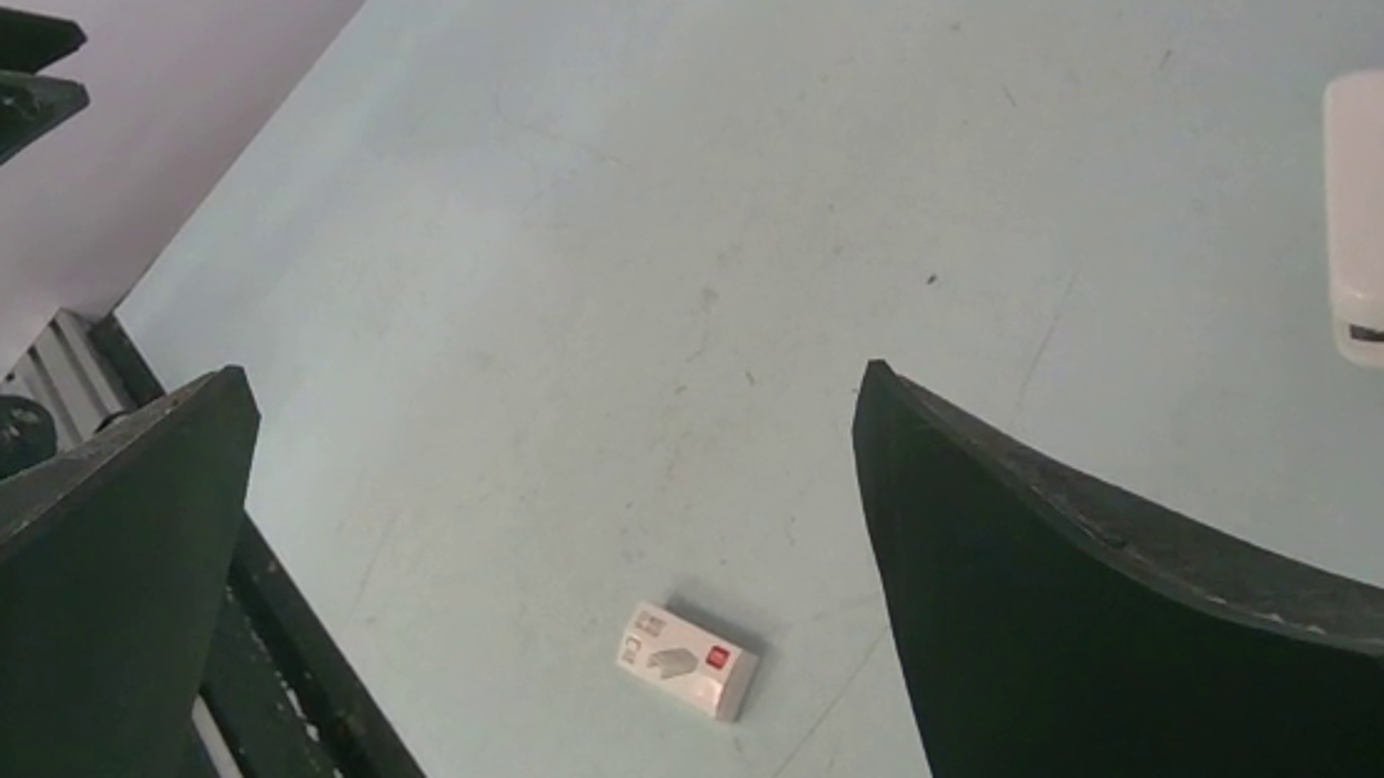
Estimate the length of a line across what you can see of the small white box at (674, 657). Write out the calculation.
True size ≈ 5.7 cm
Edges: (625, 633), (744, 691)
Size in the image = √((744 - 625)² + (691 - 633)²) = 132 px
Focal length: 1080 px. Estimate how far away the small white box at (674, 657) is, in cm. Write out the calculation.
Depth = focal length × true size / size in the image = 1080 × 5.7 / 132 = 46.6 cm
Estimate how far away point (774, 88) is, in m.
0.60
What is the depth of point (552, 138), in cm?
68.8
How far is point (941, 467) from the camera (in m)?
0.11
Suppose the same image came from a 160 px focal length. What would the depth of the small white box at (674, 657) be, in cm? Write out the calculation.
Depth = focal length × true size / size in the image = 160 × 5.7 / 132 = 6.9 cm
